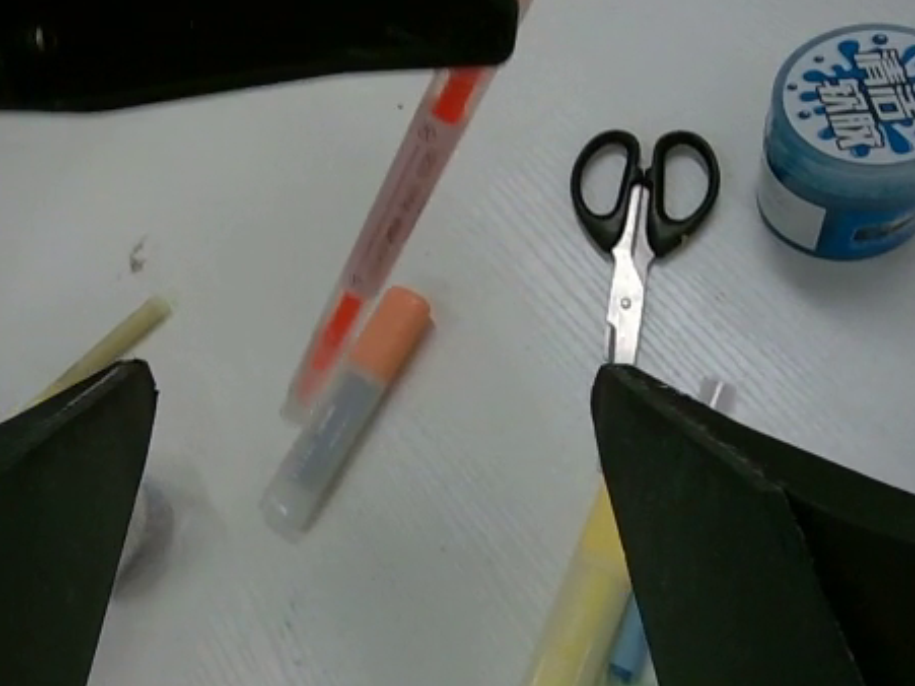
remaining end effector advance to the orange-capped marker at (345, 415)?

Still 0.106 m.

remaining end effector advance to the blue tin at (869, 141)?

Still 0.131 m.

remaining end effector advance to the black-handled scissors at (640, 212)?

Still 0.173 m.

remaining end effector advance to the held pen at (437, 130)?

Still 0.038 m.

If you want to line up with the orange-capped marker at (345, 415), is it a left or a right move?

Going by the photo, left.

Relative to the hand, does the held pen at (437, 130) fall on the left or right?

Right for the held pen at (437, 130).

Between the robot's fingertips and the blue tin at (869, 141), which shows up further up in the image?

In the image, the blue tin at (869, 141) appears further up.

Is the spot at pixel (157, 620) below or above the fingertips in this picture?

In the picture, the spot at pixel (157, 620) is below the fingertips.

